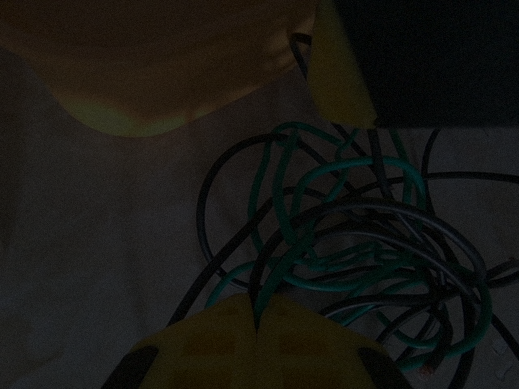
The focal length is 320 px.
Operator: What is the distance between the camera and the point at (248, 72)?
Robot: 148 millimetres
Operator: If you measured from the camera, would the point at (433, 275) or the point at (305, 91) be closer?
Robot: The point at (433, 275)
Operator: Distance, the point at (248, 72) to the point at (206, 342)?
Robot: 119 millimetres
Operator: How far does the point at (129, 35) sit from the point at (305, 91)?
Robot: 102 millimetres
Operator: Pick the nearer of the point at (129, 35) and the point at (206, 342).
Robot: The point at (206, 342)
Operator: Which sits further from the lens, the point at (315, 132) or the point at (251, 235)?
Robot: The point at (315, 132)
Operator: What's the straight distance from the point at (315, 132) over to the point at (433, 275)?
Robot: 82 millimetres
